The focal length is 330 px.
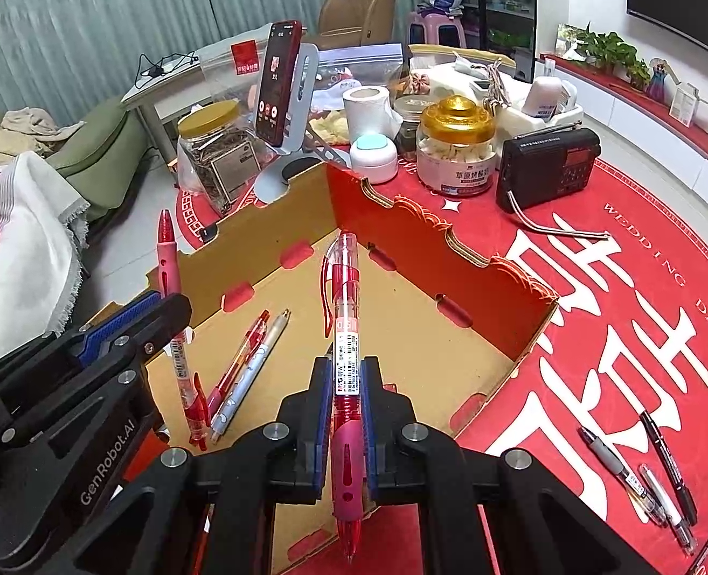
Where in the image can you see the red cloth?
(667, 290)

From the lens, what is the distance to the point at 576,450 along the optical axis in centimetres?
19.6

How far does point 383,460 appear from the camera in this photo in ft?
0.234

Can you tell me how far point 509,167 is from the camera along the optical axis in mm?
318

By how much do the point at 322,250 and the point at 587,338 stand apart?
0.288 meters

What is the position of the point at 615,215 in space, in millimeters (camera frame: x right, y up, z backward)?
(355, 96, -340)

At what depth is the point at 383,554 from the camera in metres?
0.177

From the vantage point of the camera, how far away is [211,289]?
307mm

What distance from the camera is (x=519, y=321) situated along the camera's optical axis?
0.724 feet

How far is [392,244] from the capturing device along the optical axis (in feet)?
0.999

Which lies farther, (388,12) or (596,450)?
(388,12)

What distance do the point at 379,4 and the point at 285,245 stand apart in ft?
4.883

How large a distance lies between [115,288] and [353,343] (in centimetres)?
129.0

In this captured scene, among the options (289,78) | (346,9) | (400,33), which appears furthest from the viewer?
(400,33)

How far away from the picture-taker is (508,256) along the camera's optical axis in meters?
0.324

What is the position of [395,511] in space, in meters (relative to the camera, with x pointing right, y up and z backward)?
(0.030, -0.160, -0.197)

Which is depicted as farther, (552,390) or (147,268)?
(147,268)

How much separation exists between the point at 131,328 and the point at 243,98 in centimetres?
53.4
